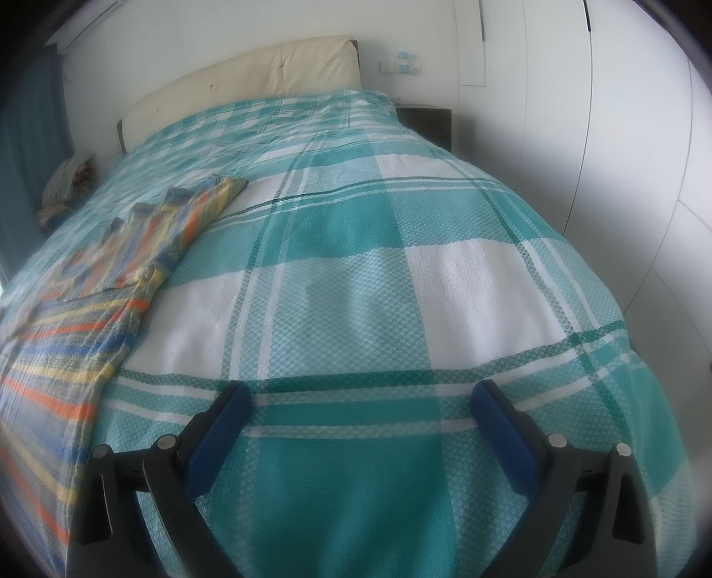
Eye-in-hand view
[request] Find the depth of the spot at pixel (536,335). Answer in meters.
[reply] 0.111
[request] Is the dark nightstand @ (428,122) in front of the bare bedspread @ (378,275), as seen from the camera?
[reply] No
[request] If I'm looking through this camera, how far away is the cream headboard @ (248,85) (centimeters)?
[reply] 106.8
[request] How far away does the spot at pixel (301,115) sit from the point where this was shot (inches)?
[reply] 38.6
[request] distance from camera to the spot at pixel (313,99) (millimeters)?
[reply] 1059
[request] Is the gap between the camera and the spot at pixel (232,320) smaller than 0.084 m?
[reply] No
